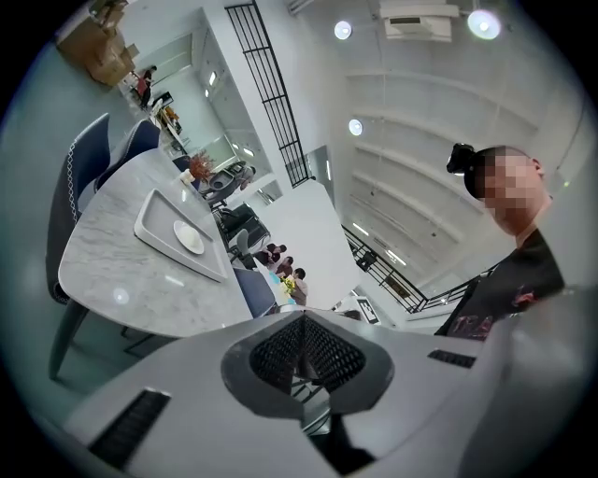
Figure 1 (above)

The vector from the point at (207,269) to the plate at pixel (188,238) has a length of 0.16 metres.
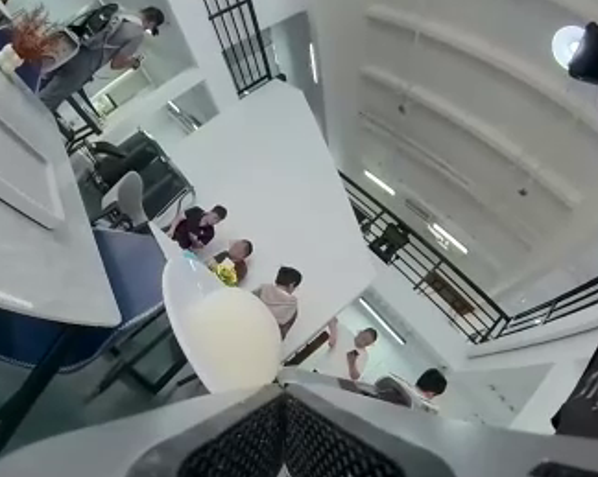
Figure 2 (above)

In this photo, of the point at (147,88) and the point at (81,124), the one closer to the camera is the point at (81,124).
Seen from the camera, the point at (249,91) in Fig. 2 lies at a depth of 4.77 metres.
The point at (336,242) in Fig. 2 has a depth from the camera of 3.15 metres.
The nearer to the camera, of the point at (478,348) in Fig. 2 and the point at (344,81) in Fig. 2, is the point at (478,348) in Fig. 2.
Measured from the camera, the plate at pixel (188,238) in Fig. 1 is 0.46 metres away.
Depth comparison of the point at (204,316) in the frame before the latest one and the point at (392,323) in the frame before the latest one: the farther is the point at (392,323) in the frame before the latest one.
